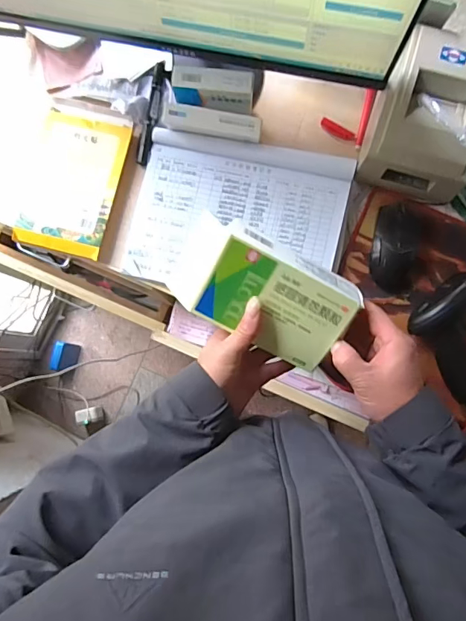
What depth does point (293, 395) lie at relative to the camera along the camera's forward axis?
0.697 m

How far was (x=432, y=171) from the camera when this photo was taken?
555 mm

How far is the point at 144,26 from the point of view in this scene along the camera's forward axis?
0.545m

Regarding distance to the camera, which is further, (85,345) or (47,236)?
(85,345)

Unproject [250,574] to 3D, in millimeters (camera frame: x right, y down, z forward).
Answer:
(9, 134, 228)

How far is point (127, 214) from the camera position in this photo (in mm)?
644

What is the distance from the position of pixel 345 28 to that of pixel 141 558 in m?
0.524

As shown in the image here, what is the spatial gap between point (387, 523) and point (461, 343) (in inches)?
14.40

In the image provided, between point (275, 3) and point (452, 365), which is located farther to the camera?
point (452, 365)

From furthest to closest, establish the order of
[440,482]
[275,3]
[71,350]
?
1. [71,350]
2. [275,3]
3. [440,482]

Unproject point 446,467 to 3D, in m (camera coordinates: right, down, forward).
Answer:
(0.183, 0.135, 0.384)

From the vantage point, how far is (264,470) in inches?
13.57

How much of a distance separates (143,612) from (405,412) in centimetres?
28.5

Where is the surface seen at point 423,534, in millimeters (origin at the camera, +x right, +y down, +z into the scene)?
(118, 139, 277)

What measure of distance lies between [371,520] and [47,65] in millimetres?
745

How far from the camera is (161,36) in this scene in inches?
21.96

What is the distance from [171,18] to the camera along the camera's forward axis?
525 mm

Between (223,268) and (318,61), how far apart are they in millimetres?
309

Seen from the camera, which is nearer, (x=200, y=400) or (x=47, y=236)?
(x=200, y=400)

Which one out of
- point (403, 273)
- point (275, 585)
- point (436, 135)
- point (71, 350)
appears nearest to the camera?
point (275, 585)

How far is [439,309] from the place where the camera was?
561mm

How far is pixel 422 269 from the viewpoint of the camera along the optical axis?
61.6 centimetres

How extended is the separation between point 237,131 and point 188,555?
0.503m
